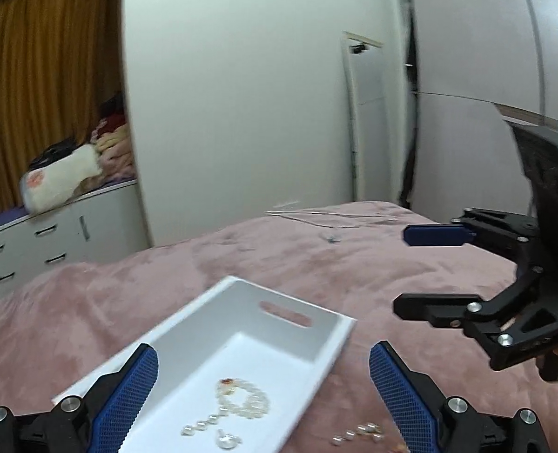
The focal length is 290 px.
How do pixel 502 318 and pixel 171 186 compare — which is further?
pixel 171 186

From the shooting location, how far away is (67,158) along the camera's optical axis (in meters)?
1.10

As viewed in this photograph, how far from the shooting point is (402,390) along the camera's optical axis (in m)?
0.08

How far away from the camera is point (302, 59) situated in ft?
4.29

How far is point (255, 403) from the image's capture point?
11.76 inches

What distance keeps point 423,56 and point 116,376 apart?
2218mm

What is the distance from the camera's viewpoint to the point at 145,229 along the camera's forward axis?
142.0 cm

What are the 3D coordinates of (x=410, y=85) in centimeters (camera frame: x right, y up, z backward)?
(95.3, 105.3, -174.2)

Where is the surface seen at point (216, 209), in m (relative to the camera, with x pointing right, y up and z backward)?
(-0.284, 0.080, -1.293)

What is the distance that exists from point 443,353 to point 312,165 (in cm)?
130.4

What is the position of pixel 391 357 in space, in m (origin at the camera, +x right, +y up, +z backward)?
(0.043, -0.048, -0.094)

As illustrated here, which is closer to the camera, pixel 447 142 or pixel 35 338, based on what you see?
pixel 35 338

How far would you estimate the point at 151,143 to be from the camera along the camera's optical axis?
102.7 cm

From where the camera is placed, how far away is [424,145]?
1.79 metres

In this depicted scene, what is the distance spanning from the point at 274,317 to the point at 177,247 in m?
0.41

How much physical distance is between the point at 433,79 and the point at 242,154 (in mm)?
1424

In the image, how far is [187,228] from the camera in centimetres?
123.0

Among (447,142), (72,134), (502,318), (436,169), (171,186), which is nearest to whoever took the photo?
(502,318)

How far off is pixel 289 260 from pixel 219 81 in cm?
91.0

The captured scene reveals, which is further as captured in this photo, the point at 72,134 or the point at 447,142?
the point at 447,142

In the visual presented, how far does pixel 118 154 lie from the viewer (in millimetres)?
1265

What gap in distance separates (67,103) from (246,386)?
6.341ft

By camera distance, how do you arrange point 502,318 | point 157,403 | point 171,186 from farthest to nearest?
point 171,186
point 157,403
point 502,318
